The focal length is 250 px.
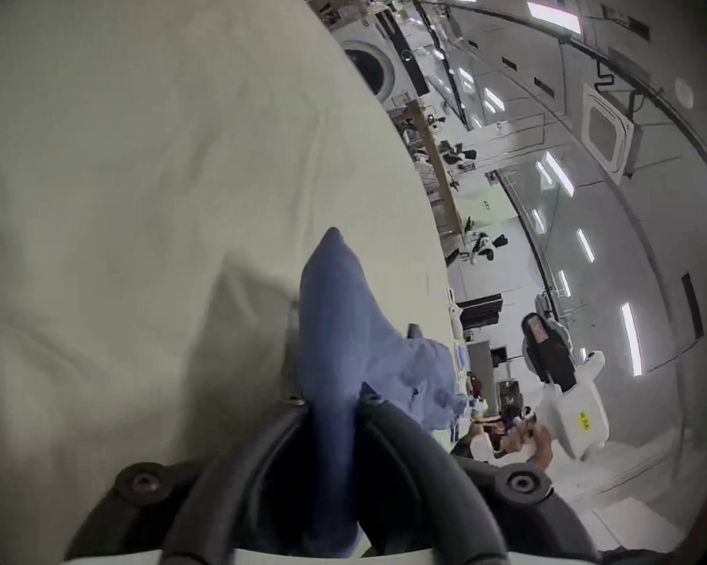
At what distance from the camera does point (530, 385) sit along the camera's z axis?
7121 mm

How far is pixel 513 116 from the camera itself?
5261 millimetres

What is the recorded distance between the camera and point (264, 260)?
0.418 ft

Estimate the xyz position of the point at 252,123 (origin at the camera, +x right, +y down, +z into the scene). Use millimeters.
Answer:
(-65, -106, 134)

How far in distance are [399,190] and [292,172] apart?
43.3 centimetres

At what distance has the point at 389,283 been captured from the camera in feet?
1.063

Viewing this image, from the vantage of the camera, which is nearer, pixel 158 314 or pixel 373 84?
pixel 158 314

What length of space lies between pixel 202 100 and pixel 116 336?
0.414 feet

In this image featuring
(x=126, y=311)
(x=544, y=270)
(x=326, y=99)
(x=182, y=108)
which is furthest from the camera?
(x=544, y=270)

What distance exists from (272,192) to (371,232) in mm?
173

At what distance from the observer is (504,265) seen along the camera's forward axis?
4746mm

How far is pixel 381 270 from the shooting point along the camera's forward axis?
12.04 inches

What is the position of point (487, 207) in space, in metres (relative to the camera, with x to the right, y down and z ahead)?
(3.002, -1.609, 4.887)

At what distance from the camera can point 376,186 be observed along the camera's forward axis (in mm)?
378

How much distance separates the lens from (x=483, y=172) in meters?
6.228

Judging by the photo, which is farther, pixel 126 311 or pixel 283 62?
pixel 283 62

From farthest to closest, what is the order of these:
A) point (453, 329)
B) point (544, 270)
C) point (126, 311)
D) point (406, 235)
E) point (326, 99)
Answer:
point (544, 270) > point (453, 329) > point (406, 235) > point (326, 99) > point (126, 311)

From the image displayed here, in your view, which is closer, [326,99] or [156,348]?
[156,348]

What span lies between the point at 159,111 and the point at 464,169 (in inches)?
301.02

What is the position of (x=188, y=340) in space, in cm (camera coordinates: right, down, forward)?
(-6.2, 2.3, 8.0)

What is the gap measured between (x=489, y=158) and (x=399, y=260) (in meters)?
7.457

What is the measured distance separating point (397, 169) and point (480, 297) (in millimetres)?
4937

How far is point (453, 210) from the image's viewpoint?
2.118 meters
